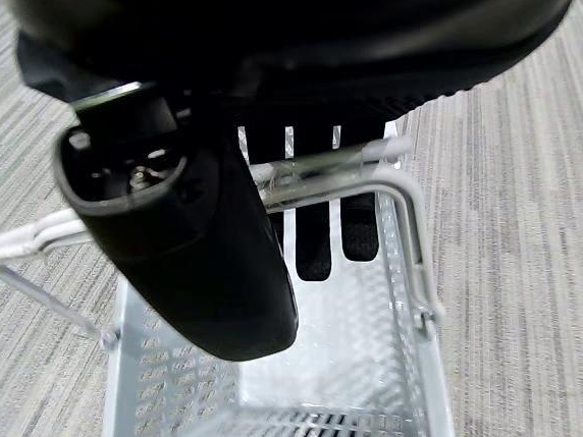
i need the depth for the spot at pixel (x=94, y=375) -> 65.7 centimeters
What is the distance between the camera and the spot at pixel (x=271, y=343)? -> 8.5 centimeters
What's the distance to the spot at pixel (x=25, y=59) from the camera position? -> 5.5 centimeters
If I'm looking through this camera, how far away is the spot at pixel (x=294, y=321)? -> 9.1 centimeters
